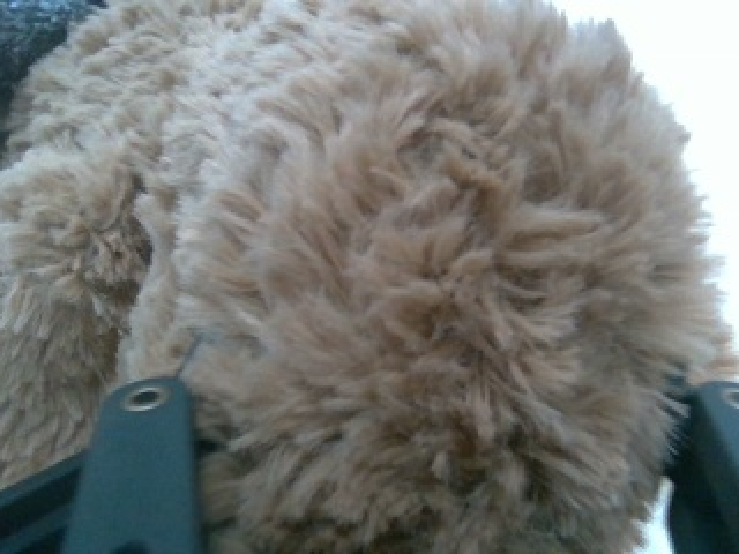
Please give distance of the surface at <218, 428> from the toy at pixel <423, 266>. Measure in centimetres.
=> 3.7 centimetres
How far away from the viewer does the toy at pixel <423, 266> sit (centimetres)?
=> 7.0 centimetres
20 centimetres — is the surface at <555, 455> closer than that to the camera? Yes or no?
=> yes
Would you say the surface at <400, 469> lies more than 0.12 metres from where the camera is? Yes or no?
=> no
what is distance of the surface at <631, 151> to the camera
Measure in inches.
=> 2.9 inches
